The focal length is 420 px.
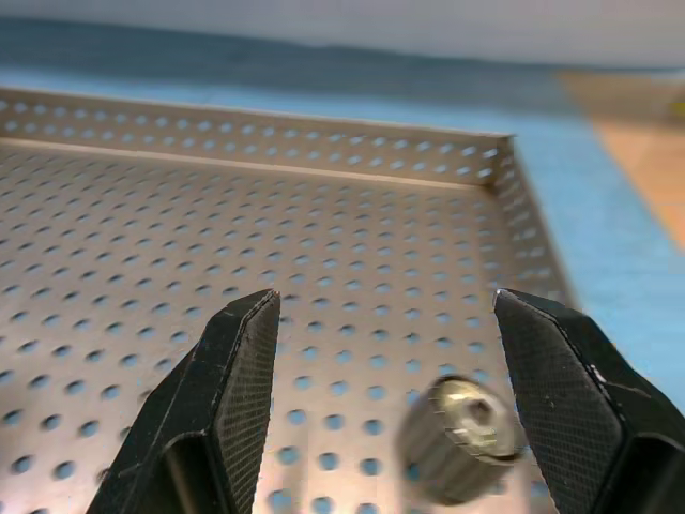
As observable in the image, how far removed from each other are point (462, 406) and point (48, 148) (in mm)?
337

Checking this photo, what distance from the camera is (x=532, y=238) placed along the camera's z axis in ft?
0.79

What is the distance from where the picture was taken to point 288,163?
0.30 m

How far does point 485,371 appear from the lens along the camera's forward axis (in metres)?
0.18

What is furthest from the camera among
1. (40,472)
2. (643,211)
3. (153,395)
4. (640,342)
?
(643,211)

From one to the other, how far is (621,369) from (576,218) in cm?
23.2

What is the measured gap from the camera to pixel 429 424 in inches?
5.69

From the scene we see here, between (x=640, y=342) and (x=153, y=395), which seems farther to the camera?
(x=640, y=342)

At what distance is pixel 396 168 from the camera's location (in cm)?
29.9

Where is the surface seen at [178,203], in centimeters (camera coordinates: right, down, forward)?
(-9.8, -3.5, 26.4)

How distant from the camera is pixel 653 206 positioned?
0.28 m

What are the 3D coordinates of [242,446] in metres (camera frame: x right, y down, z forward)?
(-0.015, 0.031, 0.070)

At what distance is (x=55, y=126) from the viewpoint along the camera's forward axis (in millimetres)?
312

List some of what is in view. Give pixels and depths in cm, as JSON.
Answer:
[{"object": "roller", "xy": [462, 437], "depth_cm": 13.4}]

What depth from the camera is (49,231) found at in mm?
240

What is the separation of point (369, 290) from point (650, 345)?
13.1 cm

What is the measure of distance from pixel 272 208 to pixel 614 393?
22.6 centimetres

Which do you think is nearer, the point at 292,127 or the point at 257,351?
the point at 257,351
